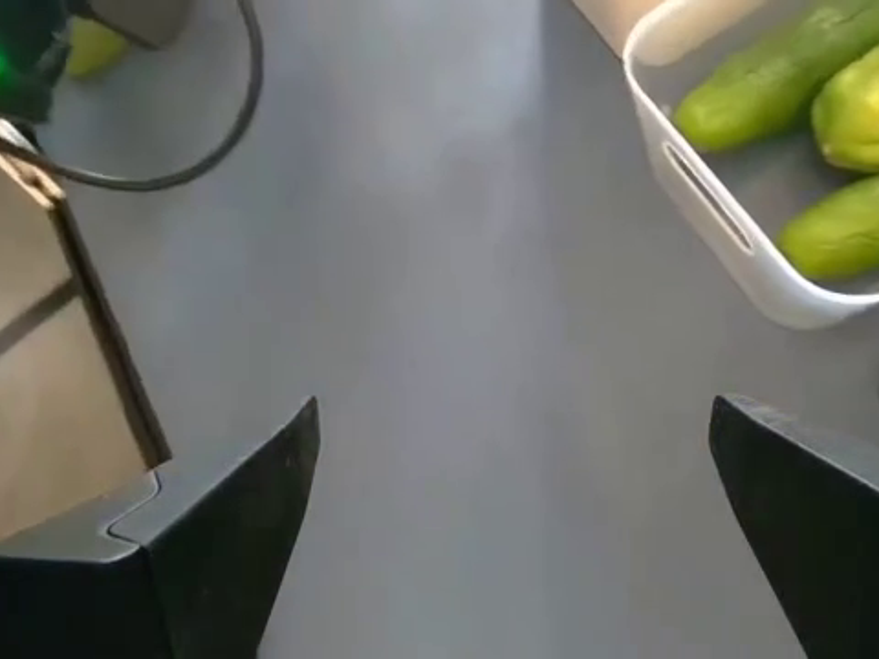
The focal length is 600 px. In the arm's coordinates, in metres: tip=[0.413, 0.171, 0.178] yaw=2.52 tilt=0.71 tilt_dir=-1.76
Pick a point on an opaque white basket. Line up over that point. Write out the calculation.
Opaque white basket: pixel (766, 180)
Going straight down, the gripper lands at: (630, 472)
Gap right in the picture ≈ 0.073 m
Gap up in the picture ≈ 0.138 m
Picture right, in the arm's axes = (cos(yaw), sin(yaw)) = (cos(2.52), sin(2.52)) = (-0.813, 0.582)
Picture up, in the arm's axes = (-sin(yaw), cos(yaw)) = (-0.582, -0.813)
Move = gap right × picture right + gap up × picture up = 0.073 × (-0.813, 0.582) + 0.138 × (-0.582, -0.813) = (-0.140, -0.070) m
New position = tip + move = (0.413, 0.171) + (-0.140, -0.070) = (0.273, 0.101) m
Length of the move = √((-0.140)² + (-0.070)²) = 0.157 m
Lined up before the move (within 0.02 m)? 0.157 ≥ 0.02, so no
